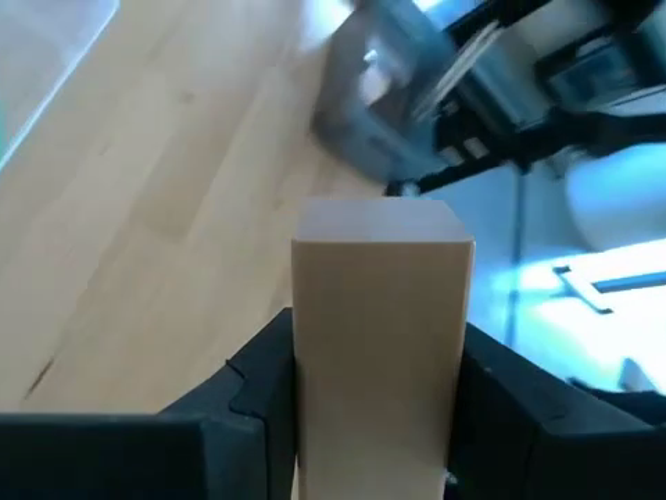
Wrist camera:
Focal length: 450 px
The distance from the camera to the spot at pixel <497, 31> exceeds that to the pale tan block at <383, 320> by 52.9cm.
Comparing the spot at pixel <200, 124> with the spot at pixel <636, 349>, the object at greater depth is the spot at pixel <636, 349>.
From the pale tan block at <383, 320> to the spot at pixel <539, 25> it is 386.1cm.
